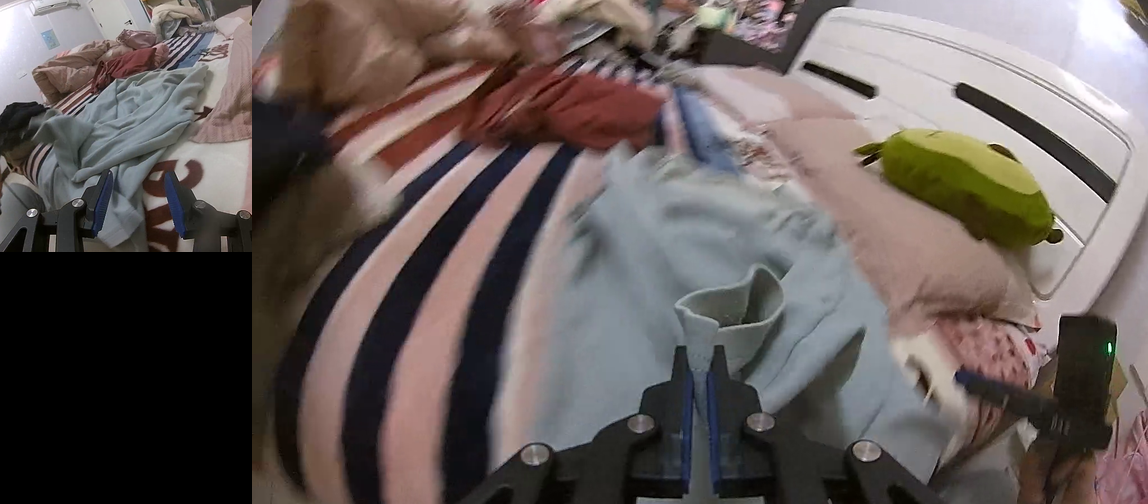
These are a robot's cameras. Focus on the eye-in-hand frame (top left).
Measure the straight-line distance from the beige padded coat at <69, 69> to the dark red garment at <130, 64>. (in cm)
53.3 cm
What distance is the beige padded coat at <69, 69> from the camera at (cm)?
93.9 cm
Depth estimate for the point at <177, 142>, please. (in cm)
21.3 cm
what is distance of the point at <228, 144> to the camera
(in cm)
16.2 cm
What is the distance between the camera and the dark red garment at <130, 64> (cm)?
60.0 cm
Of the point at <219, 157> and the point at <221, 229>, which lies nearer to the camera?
the point at <221, 229>
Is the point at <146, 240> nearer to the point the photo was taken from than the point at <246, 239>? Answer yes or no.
no
